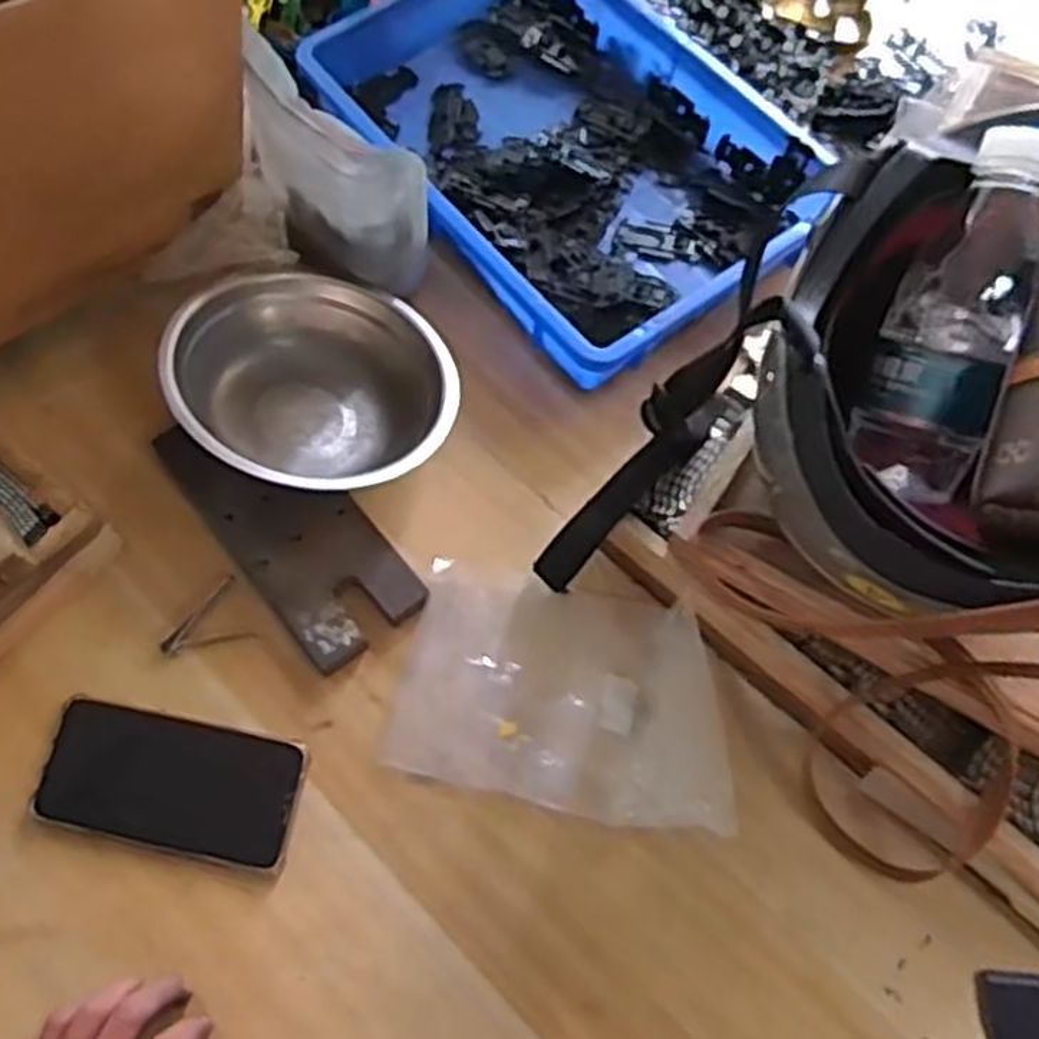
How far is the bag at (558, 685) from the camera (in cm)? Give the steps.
Edge pixels: (392, 694), (728, 750)
True size ~ 20.4 cm
Size in pixels = sqrt((728 - 392)**2 + (750 - 694)**2) = 341 px
Focal length ~ 930 px
Distance from the camera = focal length * true size / size in pixels = 930 * 20.4 / 341 = 55.6 cm
